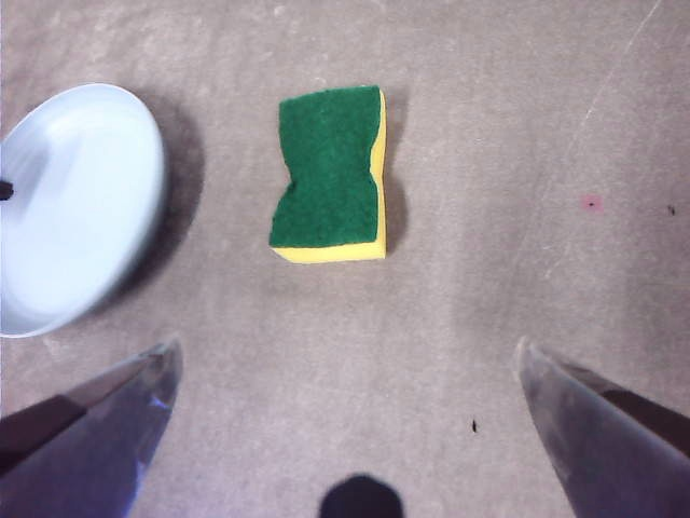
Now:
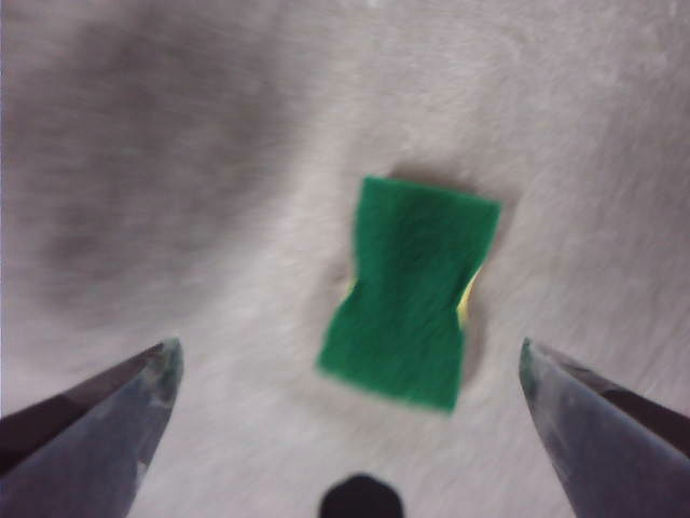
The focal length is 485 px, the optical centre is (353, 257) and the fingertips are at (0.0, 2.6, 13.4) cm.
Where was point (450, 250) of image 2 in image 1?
[352, 129]
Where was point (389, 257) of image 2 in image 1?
[309, 150]
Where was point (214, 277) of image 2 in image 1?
[189, 226]
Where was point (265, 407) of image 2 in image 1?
[250, 307]
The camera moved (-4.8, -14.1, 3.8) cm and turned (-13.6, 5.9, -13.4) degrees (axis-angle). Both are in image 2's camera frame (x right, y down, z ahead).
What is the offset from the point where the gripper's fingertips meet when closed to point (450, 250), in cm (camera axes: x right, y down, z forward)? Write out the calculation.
In image 1: (352, 129)
Lens distortion: small
With the camera's turn undone = (352, 129) rotated by (13.6, -5.9, 13.4) degrees = (347, -7)
Parallax in y = -7 - 250 = -257 px
Pixels from centre = -7 - 257 = -264 px
Depth = (focal length * move down - pixels from centre * move ahead) / parallax = (485 * (-14.1) - (-264) * 3.8) / (-257) = (-6838.5 - (-1003.2)) / (-257) = -5835.3 / (-257) = 22.7 cm
Right of the camera = (x - centre x) * depth / focal length = (450 - 353) * 22.7 / 485 = 4.5 cm
Down from the camera = (y - centre y) * depth / focal length = (250 - 257) * 22.7 / 485 = -0.3 cm
Offset = (right, down, depth) - fingertips = (4.5, -0.3, 22.7) - (0.0, 2.6, 13.4) = (4.5, -2.9, 9.3) cm
Between the fingers? no
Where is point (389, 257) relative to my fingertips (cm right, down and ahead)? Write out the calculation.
In image 1: (309, 150)
Lens distortion: small
With the camera's turn undone = (309, 150) rotated by (13.6, -5.9, 13.4) degrees = (295, 4)
Parallax in y = 4 - 257 = -253 px
Pixels from centre = 4 - 257 = -253 px
Depth = (focal length * move down - pixels from centre * move ahead) / parallax = (485 * (-14.1) - (-253) * 3.8) / (-253) = (-6838.5 - (-961.4)) / (-253) = -5877.1 / (-253) = 23.2 cm
Right of the camera = (x - centre x) * depth / focal length = (389 - 353) * 23.2 / 485 = 1.7 cm
Down from the camera = (y - centre y) * depth / focal length = (257 - 257) * 23.2 / 485 = 0.0 cm
Offset = (right, down, depth) - fingertips = (1.7, 0.0, 23.2) - (0.0, 2.6, 13.4) = (1.7, -2.6, 9.8) cm
Between the fingers? no
